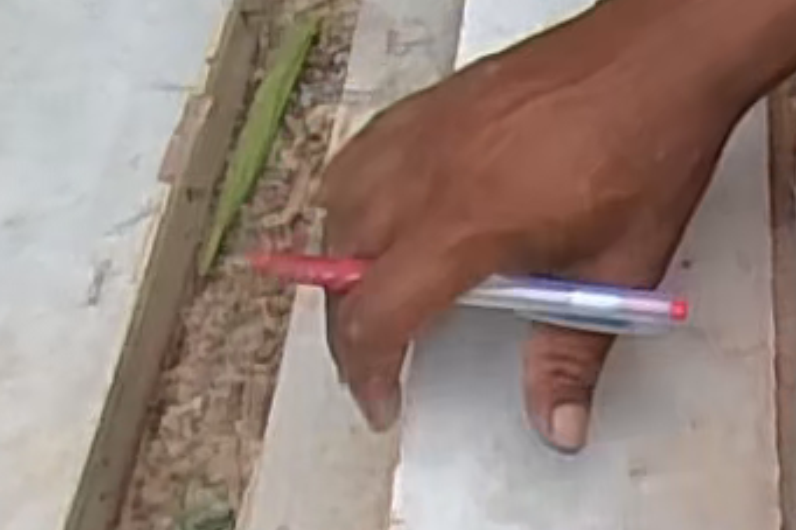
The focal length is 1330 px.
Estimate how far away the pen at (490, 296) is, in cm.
39.2
